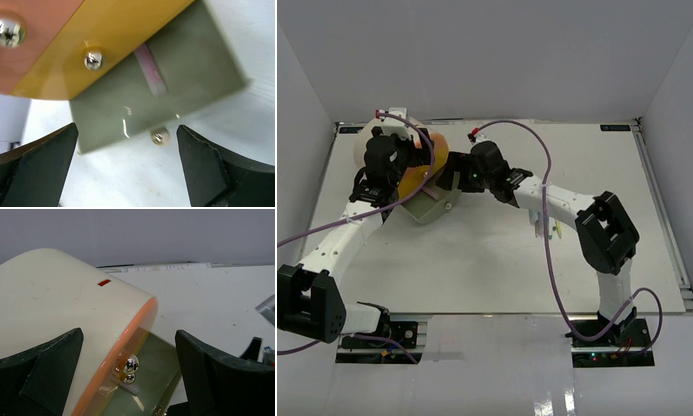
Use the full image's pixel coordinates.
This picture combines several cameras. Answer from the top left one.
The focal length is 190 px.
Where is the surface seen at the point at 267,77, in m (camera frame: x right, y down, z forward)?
(0.145, -0.029, 0.210)

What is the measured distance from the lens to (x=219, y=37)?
0.511ft

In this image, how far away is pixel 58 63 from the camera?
18.0cm

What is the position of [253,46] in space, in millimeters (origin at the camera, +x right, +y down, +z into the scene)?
(134, -66, 219)

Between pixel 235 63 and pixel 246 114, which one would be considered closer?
pixel 235 63

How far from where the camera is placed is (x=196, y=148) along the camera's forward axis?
10.9 cm

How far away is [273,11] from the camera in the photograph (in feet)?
0.689

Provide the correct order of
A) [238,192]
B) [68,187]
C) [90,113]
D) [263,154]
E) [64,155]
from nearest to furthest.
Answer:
[238,192]
[64,155]
[263,154]
[90,113]
[68,187]

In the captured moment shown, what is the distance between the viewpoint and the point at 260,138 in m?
0.211

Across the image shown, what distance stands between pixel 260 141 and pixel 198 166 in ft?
0.490

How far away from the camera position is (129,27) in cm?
16.9

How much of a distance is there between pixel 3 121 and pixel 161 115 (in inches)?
20.91

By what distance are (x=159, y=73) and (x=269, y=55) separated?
0.421 ft

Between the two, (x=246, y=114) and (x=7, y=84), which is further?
(x=246, y=114)

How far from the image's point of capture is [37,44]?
151mm

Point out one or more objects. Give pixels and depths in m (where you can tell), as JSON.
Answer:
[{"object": "pink pen", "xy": [151, 72], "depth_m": 0.259}, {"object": "yellow band", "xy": [125, 24]}]

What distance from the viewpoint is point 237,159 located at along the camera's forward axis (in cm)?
8.2
